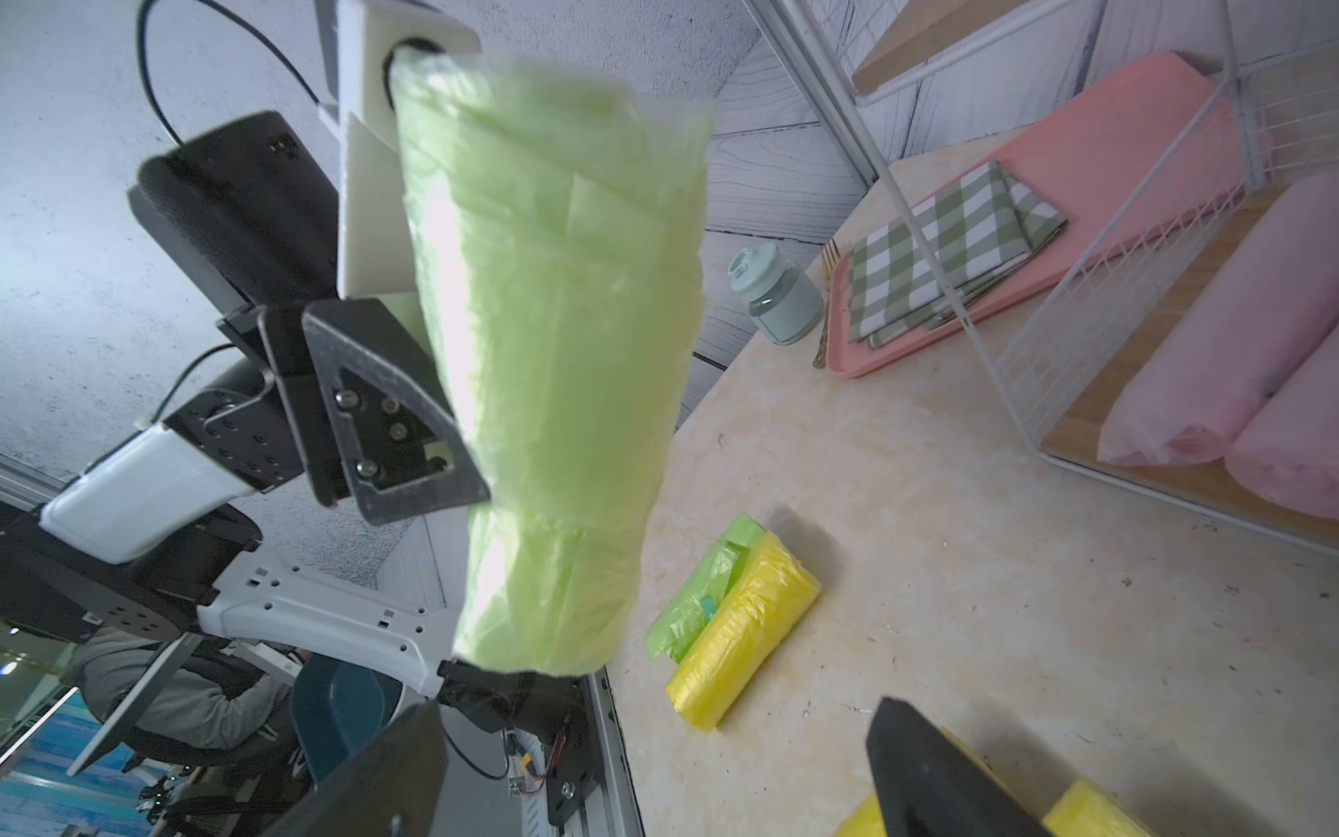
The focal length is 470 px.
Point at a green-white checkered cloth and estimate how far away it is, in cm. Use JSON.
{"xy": [987, 222], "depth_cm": 41.3}
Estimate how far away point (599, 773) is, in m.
0.42
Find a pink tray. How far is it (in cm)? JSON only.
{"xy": [1085, 155], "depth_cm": 39.4}
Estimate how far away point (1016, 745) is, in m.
0.23
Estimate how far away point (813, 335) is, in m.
0.56
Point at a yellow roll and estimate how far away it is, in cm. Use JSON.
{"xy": [774, 591], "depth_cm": 33.9}
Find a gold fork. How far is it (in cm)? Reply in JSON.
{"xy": [830, 248], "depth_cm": 60.1}
